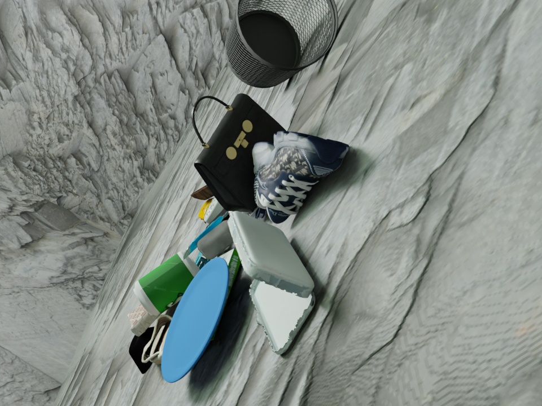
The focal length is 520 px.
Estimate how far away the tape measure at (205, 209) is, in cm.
136.5
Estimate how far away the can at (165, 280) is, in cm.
111.9
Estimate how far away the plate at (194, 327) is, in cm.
88.7
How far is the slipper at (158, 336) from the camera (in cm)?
108.4
